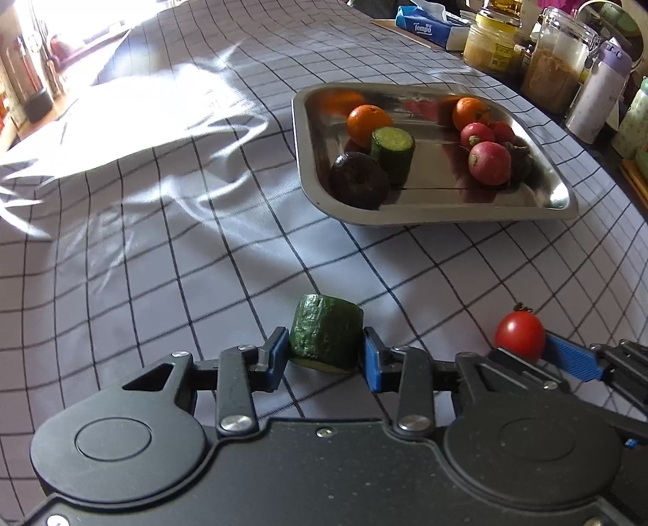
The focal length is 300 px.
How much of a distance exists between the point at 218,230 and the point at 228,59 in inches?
13.64

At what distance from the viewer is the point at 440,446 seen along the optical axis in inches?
2.04

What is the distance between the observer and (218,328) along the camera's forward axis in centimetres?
17.0

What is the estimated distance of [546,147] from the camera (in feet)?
0.963

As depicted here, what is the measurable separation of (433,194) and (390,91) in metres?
0.120

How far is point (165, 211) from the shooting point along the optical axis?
214 millimetres

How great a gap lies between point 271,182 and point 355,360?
0.156 m

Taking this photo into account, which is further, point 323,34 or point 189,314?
point 323,34

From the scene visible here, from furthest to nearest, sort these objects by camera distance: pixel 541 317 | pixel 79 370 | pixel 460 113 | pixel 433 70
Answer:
pixel 433 70, pixel 460 113, pixel 541 317, pixel 79 370

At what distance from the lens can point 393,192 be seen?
23.0 cm

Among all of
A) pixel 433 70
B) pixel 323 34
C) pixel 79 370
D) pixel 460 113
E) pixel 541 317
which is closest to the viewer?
pixel 79 370

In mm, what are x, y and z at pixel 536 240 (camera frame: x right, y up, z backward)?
(180, 20, -214)

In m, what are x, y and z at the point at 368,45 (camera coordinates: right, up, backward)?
(0.067, 0.353, -0.392)

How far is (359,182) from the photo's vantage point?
199 mm

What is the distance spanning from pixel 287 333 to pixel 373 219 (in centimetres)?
8.2

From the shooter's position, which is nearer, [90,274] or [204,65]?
[90,274]

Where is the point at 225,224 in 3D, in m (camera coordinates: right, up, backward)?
(-0.074, 0.029, -0.209)

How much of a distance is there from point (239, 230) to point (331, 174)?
0.075 metres

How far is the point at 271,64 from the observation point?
13.00 inches

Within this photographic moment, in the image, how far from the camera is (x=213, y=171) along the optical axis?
23.8 centimetres

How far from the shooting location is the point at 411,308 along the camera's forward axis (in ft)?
0.593

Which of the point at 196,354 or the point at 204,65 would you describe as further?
the point at 204,65

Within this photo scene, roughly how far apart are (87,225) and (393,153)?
0.884 ft
